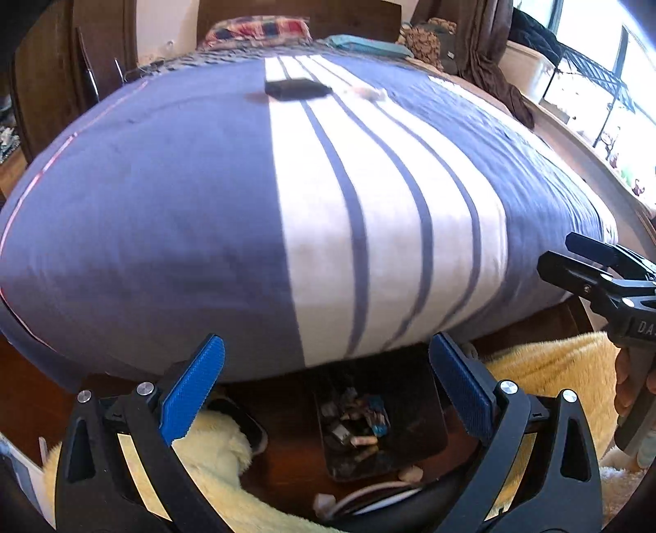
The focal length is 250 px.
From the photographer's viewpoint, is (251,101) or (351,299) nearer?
(351,299)

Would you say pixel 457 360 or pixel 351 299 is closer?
pixel 457 360

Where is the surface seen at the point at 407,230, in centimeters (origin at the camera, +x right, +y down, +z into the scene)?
(5.5, -2.4, 17.2)

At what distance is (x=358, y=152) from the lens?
20.5cm

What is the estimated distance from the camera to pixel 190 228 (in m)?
0.147

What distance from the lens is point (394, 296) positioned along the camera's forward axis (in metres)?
0.187

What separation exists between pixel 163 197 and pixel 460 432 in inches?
29.43

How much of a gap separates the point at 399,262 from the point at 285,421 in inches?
19.39

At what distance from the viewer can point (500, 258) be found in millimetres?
198

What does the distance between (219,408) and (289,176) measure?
46.6 cm

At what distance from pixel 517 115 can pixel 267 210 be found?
1411 mm

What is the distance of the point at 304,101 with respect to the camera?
298 mm

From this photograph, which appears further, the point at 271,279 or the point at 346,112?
the point at 346,112

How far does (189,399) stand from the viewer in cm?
7.1

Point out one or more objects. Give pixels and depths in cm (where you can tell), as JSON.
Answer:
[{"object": "small pale scrap", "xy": [369, 93], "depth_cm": 32.5}, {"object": "bed", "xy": [163, 204], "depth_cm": 15.2}, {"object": "black bin", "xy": [414, 414]}, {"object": "black box", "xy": [295, 88], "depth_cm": 28.4}]

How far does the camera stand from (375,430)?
0.462 metres

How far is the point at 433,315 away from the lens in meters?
0.227

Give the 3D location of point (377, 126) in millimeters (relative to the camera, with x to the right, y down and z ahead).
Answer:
(56, -157, 256)
